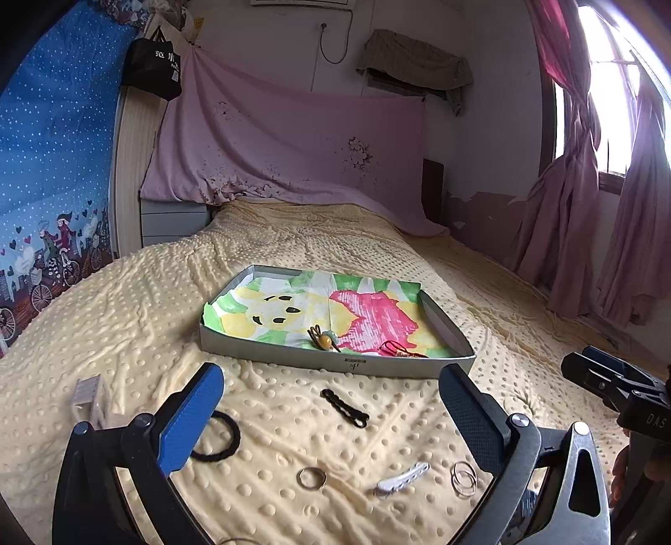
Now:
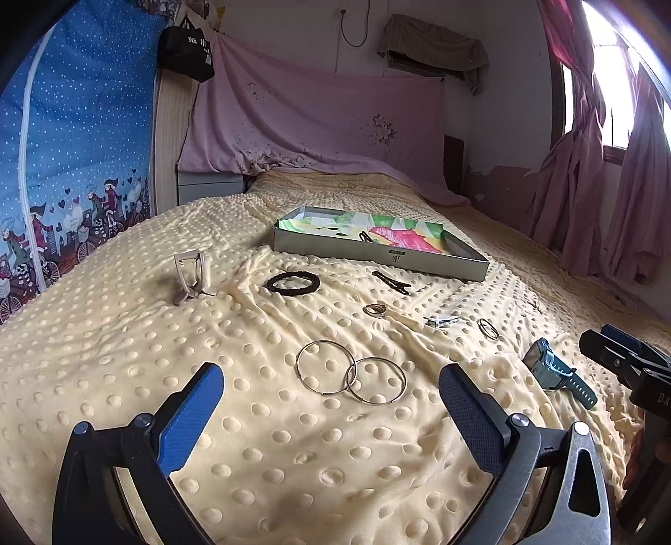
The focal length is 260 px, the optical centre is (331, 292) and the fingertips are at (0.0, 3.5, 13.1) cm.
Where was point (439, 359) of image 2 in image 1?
out of view
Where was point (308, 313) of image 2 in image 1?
[221, 500]
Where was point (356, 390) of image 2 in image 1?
out of view
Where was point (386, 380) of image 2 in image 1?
out of view
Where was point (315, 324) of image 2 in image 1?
[229, 515]
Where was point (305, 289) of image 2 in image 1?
[220, 454]
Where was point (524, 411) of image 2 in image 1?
out of view
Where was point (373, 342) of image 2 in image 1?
[302, 537]
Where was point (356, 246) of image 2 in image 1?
[301, 355]
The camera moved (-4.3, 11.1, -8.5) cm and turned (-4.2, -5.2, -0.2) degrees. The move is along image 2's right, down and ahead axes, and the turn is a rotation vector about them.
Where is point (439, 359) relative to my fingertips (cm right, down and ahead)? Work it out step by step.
In image 1: out of view, so can't triangulate
Depth ≈ 19.1 cm
Right of the camera ≈ 8.6 cm
Down from the camera ≈ 5.4 cm
Offset = (right, down, depth) - fingertips = (8.6, 5.4, 19.1) - (0.0, 3.5, 13.1) = (8.6, 1.9, 6.0) cm
Between the fingers? no
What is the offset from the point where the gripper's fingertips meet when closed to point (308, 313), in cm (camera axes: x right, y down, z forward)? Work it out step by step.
In image 1: (221, 500)
Lens distortion: too large to triangulate
Depth ≈ 22.1 cm
Right of the camera = (x - centre x) · depth / focal length = (308 - 331) · 22.1 / 260 = -2.0 cm
Down from the camera = (y - centre y) · depth / focal length = (313 - 292) · 22.1 / 260 = 1.8 cm
Offset = (right, down, depth) - fingertips = (-2.0, 1.8, 22.1) - (0.0, 3.5, 13.1) = (-2.0, -1.7, 9.0) cm
Between the fingers? no
